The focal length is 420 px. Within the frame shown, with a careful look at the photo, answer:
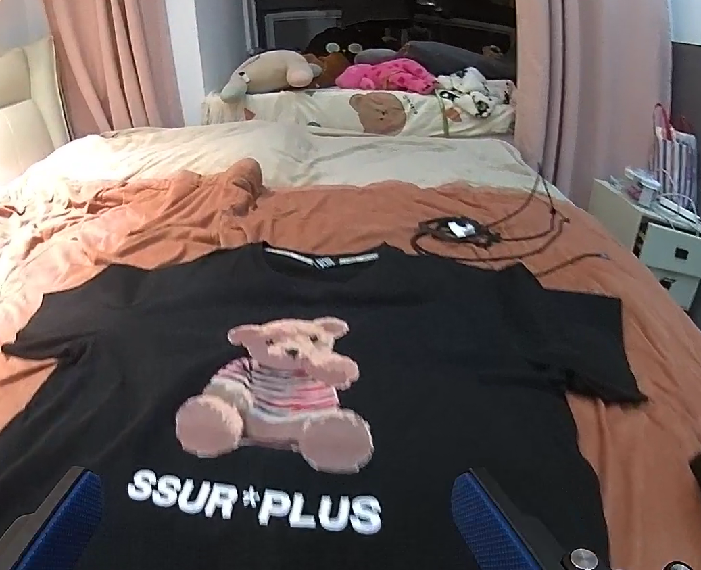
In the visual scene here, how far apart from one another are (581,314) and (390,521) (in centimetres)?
43.9

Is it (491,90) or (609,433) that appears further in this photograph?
(491,90)

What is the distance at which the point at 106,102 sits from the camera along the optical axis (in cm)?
131.9

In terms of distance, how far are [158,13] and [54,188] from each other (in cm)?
84.1

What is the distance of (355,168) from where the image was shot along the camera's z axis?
46.31 inches

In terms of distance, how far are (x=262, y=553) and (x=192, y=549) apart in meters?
0.049

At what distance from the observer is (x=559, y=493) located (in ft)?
0.925

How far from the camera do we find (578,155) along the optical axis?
62.95 inches

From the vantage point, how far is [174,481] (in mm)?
294

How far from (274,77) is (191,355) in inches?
56.77

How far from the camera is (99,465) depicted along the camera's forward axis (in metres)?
0.300

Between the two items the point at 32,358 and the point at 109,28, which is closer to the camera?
the point at 32,358

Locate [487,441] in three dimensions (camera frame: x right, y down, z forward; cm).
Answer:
(12.4, 13.1, 34.4)

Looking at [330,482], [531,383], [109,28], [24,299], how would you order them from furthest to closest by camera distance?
1. [109,28]
2. [24,299]
3. [531,383]
4. [330,482]

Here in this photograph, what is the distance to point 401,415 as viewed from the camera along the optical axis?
1.246 ft

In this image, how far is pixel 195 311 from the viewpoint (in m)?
0.570

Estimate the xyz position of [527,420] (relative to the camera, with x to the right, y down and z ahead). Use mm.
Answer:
(172, 120, 367)

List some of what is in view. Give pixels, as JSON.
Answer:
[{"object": "white nightstand", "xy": [668, 240]}, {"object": "black T-shirt", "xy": [282, 327]}]
